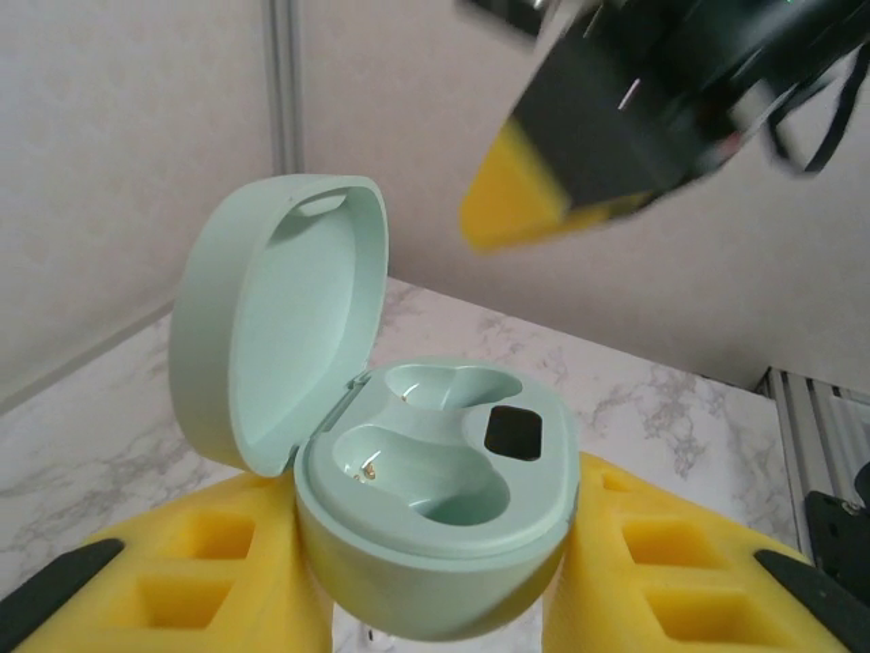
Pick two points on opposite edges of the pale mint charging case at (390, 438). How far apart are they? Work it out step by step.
Real size ≈ 6.0 cm
Edge pixels: (207, 226), (531, 601)
Size in the image = √((531 - 207)² + (601 - 226)²) = 496 px
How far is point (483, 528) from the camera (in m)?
0.061
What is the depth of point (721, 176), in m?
0.593
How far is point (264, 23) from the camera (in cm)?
68.5
